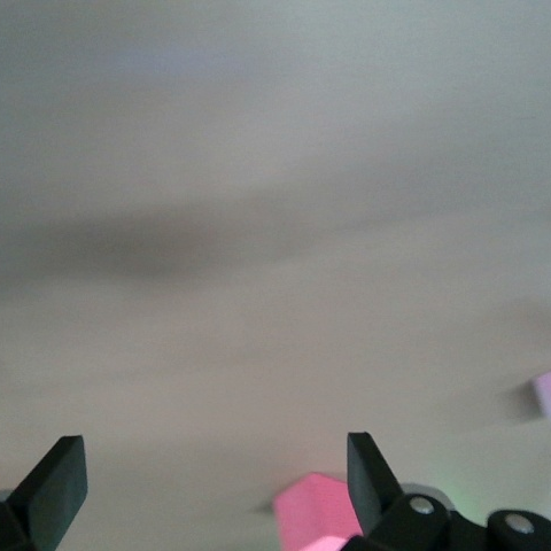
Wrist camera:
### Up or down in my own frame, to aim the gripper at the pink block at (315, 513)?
Down.

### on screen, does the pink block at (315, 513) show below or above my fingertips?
Below.

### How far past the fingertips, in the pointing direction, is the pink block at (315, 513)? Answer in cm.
Approx. 22 cm.

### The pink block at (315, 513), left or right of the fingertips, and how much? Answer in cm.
Right 7 cm.

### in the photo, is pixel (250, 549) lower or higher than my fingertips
Lower.

